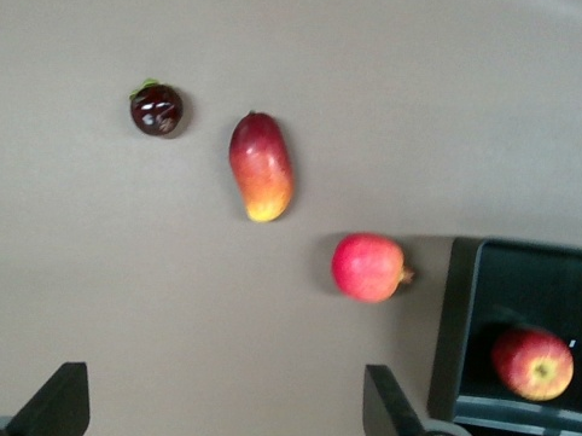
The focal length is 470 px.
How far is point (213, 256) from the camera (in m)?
0.576
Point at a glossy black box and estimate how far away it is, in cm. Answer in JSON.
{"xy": [505, 282], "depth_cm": 54.2}
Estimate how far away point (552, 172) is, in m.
0.531
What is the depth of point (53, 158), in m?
0.588
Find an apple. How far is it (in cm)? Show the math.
Position in the image: (531, 358)
Edges: (532, 327), (532, 400)
Size in the image = 400 − 327 = 73 px
Real size ≈ 7.6 cm
Distance = focal length × real size / size in the image = 470 × 7.6 / 73 = 48.9 cm
